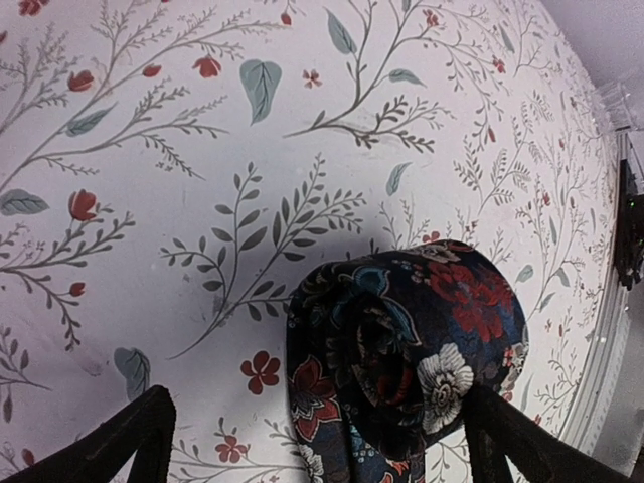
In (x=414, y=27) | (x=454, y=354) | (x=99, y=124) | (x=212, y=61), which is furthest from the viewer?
(x=414, y=27)

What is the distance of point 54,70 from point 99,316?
10.3 cm

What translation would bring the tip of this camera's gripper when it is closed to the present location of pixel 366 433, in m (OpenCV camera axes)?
(0.017, 0.019, 0.015)

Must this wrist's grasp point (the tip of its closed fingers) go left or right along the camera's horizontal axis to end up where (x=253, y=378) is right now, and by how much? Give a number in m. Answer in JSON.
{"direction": "left", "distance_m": 0.026}

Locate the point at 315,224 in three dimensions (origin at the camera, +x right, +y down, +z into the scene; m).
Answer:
(-0.001, -0.005, 0.145)

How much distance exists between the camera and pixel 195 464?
4.34 inches

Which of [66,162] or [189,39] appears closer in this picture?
[66,162]

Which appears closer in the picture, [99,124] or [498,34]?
[99,124]

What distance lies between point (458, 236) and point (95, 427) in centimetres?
19.6

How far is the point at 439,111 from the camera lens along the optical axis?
0.617 ft

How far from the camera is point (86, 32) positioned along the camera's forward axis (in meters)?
0.108

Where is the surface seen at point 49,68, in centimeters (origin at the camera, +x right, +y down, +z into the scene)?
(-11.3, -7.0, 10.1)

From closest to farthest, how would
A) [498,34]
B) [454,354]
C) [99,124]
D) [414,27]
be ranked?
[454,354], [99,124], [414,27], [498,34]

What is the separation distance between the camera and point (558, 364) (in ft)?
0.735

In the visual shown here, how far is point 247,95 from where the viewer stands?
5.42 inches

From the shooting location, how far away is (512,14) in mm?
269

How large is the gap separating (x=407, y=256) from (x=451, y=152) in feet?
0.355

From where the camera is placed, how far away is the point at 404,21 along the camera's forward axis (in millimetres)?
188

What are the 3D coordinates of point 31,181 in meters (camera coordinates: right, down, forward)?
(-0.108, -0.021, 0.097)

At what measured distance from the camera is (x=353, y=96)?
0.162 meters

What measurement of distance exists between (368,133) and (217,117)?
73 millimetres

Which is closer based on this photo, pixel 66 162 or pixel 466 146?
pixel 66 162

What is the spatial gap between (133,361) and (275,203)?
3.28 inches

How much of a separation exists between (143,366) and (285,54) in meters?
0.148

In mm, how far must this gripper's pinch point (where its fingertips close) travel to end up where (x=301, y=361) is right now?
37

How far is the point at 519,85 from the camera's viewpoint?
24.2 cm

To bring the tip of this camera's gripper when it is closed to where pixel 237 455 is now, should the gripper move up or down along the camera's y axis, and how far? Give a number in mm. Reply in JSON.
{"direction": "down", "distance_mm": 37}
